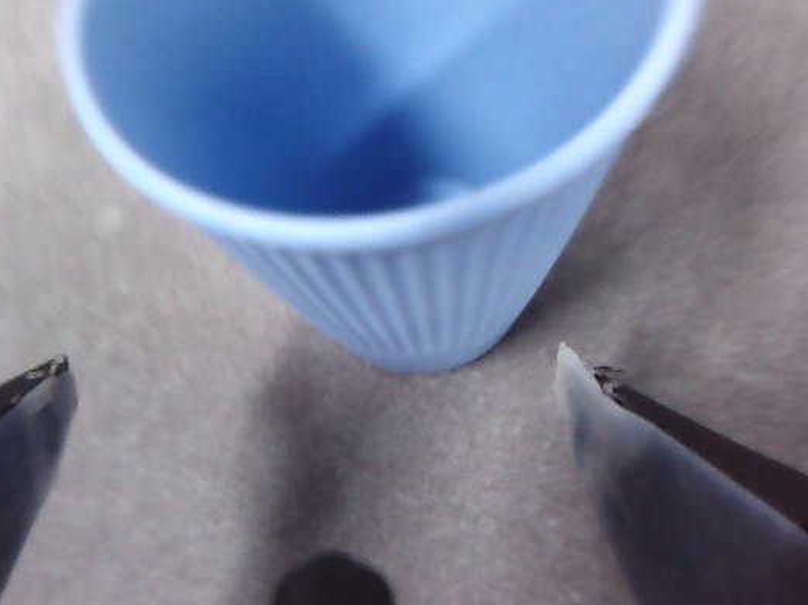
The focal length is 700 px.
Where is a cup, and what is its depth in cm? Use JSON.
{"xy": [383, 76], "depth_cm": 15.3}
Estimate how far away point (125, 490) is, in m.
0.172
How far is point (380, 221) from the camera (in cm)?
7.6
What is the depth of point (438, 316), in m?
0.111
